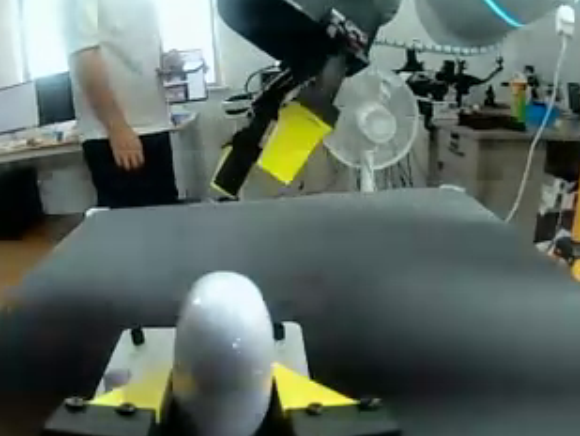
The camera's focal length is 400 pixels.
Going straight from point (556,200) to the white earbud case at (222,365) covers 183.0 cm.
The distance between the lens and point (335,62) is 21.4 cm.
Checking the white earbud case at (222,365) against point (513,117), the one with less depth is the white earbud case at (222,365).
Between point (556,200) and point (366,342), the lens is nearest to point (366,342).
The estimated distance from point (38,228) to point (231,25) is 308.9 cm.
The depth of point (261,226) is 56.8 cm.
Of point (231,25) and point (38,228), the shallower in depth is point (231,25).
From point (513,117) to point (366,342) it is 159.2 cm.
